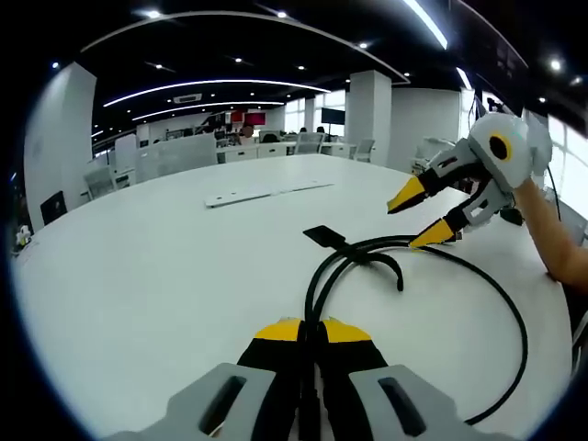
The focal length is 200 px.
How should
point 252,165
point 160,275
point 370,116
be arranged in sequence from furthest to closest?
point 370,116
point 252,165
point 160,275

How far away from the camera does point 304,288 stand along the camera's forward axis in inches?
6.33

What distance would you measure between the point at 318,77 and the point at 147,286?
581.6cm

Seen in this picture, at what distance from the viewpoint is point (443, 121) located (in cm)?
317.6

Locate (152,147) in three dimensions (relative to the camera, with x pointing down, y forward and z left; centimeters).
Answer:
(-41.2, 69.4, 80.5)

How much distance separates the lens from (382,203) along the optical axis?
361 mm

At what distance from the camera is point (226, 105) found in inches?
221.73

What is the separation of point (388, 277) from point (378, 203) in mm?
220

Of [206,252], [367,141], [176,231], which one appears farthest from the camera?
[367,141]

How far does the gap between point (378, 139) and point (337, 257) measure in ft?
13.898

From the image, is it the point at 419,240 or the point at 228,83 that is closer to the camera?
the point at 419,240

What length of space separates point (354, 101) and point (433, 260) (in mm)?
4635

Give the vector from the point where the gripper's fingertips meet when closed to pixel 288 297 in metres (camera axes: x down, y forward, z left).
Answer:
(0.007, 0.027, 0.014)

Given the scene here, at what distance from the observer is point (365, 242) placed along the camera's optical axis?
21.9 centimetres

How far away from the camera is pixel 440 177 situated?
171mm

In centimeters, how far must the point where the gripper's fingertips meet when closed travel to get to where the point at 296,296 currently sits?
2.9

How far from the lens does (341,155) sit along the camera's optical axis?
9.854 feet

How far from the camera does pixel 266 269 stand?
0.593 feet

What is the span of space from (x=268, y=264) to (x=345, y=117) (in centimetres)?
475.1

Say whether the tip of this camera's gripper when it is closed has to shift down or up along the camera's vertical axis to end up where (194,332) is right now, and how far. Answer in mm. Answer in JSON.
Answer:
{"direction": "down", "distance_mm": 27}

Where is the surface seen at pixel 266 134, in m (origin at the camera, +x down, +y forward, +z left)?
(-1.768, 3.348, 0.785)

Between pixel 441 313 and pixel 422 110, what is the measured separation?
17.087ft

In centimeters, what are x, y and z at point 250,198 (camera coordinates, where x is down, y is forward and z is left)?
(-5.6, 36.8, 11.3)

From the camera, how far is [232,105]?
18.651ft

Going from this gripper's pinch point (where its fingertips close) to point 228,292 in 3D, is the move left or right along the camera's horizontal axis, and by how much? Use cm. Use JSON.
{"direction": "left", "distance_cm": 6.6}

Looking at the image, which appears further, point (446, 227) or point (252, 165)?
point (252, 165)

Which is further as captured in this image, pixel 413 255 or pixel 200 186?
pixel 200 186
